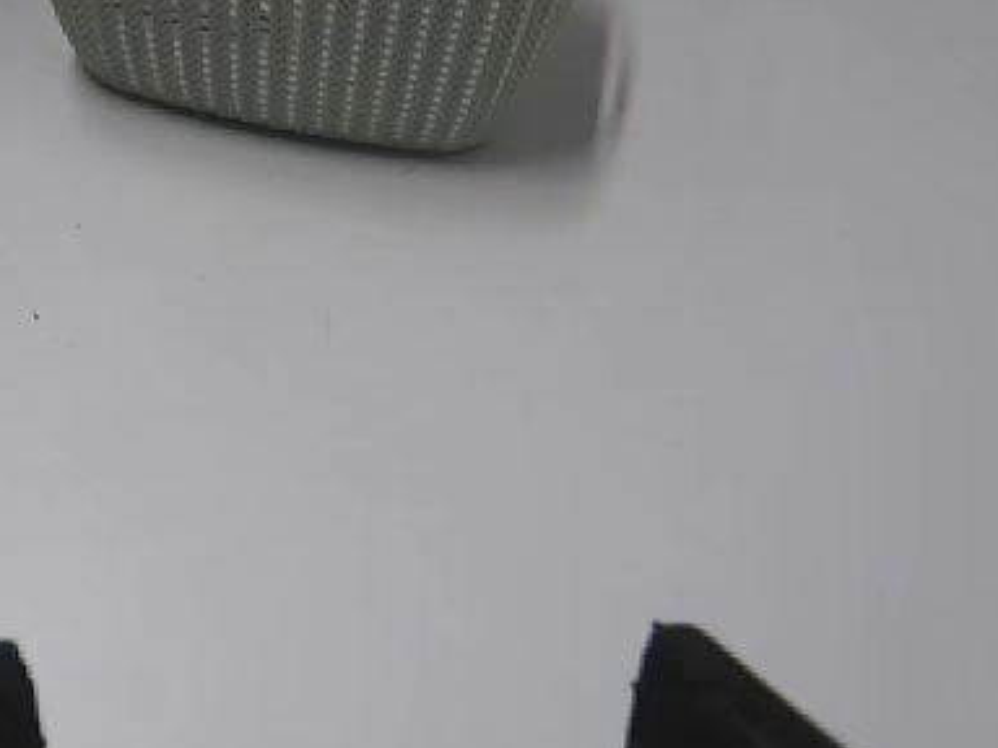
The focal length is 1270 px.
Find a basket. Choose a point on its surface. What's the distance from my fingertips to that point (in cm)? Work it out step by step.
Where the fingertips would meet: at (342, 733), depth ≈ 12.1 cm
Basket: at (383, 19), depth ≈ 43.9 cm
Ahead = object depth − fingertip depth = 43.9 − 12.1 = 31.8 cm
Right of the fingertips ≈ 1.1 cm
Down from the fingertips ≈ -17.8 cm
Total distance = √(ahead² + right² + down²) = √(31.8² + 1.1² + (-17.8)²) = 36.5 cm
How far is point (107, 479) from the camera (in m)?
0.399
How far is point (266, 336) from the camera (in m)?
0.440
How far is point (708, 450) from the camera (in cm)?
43.0
